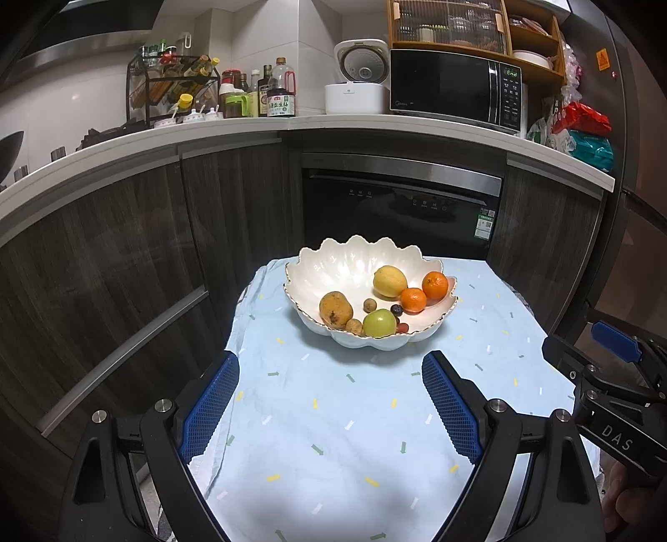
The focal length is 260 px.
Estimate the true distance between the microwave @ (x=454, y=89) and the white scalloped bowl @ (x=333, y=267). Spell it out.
Sixty-seven centimetres.

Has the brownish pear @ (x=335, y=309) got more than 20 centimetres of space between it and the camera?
Yep.

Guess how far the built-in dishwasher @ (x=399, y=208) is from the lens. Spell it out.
Sixty-seven centimetres.

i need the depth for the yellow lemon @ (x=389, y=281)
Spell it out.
Forty-two centimetres.

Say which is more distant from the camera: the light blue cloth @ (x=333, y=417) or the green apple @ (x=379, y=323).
The green apple.

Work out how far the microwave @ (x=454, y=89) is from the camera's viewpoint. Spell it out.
Fifty-four centimetres.

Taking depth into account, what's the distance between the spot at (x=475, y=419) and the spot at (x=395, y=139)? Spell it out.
Sixty-seven centimetres.

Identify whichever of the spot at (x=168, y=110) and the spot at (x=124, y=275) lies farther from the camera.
The spot at (x=168, y=110).

